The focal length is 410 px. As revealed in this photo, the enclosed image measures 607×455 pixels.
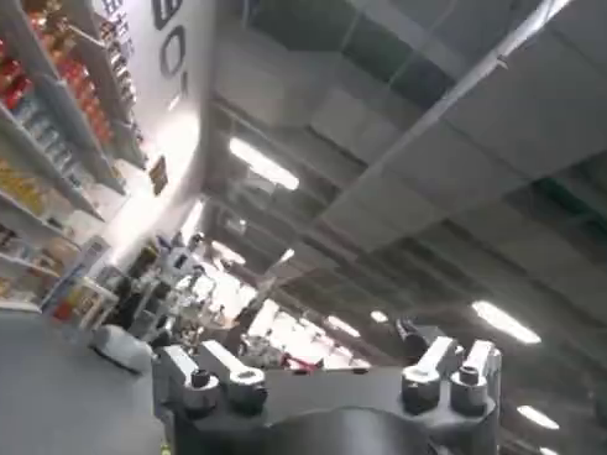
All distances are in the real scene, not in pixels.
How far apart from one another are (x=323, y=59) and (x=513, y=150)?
8.153 feet

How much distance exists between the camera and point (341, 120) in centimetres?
567.3

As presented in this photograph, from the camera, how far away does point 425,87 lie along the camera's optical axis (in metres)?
4.54

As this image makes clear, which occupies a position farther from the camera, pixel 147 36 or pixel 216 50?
pixel 216 50

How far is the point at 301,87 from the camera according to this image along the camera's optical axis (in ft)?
18.22

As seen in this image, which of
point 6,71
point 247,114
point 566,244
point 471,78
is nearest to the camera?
point 6,71

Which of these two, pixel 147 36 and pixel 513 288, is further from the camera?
pixel 513 288

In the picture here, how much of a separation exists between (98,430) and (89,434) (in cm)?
16.4

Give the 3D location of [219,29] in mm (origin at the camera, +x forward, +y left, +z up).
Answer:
(5408, 1104, 2604)

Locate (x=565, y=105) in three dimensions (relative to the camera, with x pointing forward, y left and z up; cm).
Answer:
(282.1, -181.7, 84.2)

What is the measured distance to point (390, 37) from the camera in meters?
4.17

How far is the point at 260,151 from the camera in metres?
7.71

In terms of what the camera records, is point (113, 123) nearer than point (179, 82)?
Yes

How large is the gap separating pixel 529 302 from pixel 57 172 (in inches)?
251.20

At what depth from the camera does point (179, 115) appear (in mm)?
5928

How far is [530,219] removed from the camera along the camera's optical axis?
4.75m

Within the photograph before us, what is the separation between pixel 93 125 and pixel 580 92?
10.826 ft

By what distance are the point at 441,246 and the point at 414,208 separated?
1.26 metres

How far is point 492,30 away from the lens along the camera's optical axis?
138.00 inches

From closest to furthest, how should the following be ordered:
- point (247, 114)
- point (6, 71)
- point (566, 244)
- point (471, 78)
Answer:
point (6, 71) < point (471, 78) < point (566, 244) < point (247, 114)

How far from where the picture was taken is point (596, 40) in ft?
7.75

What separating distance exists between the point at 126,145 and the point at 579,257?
527.3 centimetres

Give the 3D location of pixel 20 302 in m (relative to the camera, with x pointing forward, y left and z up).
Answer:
(4.089, 2.861, -0.755)
